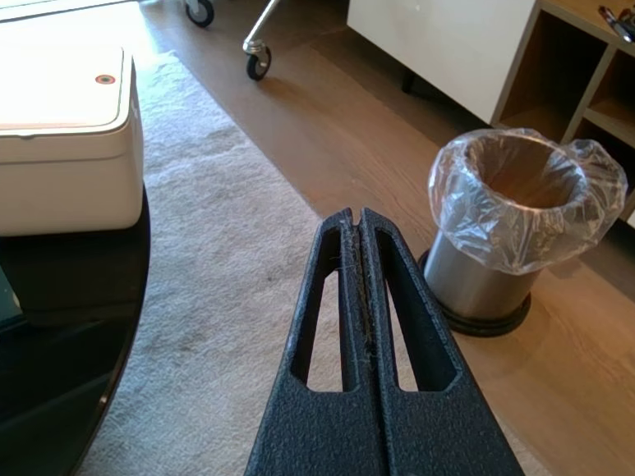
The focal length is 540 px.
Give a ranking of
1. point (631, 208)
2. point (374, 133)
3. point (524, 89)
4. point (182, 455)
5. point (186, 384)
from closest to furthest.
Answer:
point (182, 455) < point (186, 384) < point (631, 208) < point (524, 89) < point (374, 133)

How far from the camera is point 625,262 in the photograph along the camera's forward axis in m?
1.15

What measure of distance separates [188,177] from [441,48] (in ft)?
2.29

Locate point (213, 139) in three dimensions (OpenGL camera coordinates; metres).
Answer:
(-0.260, 0.246, -1.356)

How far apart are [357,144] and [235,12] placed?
2.661ft

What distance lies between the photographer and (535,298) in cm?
106.9

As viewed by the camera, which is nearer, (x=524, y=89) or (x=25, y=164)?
(x=25, y=164)

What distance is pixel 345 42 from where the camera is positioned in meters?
1.78

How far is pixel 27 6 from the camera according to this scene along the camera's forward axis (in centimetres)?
181.8

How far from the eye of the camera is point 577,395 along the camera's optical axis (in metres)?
0.92

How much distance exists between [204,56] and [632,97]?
1.16m

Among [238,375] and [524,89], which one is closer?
[238,375]

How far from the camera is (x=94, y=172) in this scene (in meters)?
0.44

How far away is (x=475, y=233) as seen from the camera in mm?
792

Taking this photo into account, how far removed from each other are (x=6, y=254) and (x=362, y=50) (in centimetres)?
148.6

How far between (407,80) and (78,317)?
1.37 metres

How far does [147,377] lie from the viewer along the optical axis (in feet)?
2.85

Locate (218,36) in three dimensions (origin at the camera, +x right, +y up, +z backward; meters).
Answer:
(-0.321, 0.646, -1.745)

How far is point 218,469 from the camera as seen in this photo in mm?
776

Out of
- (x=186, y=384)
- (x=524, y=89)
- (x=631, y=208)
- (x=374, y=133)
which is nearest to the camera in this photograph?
(x=186, y=384)

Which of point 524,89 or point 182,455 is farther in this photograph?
point 524,89

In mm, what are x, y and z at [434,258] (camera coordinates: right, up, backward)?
(219, -41, -1015)

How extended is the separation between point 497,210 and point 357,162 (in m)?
0.61
